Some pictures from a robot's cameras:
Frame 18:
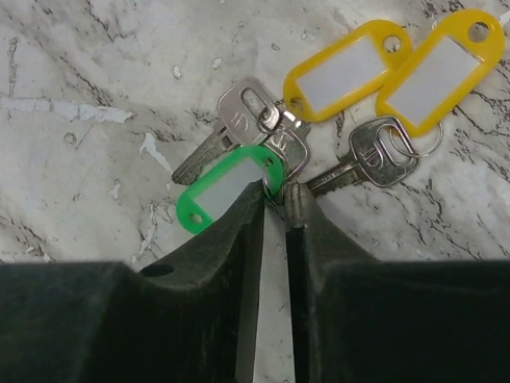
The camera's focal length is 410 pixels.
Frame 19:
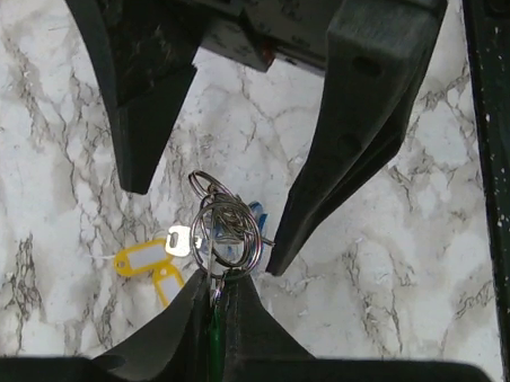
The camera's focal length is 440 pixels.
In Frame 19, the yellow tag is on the left.
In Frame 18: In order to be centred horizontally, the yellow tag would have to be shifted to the left.
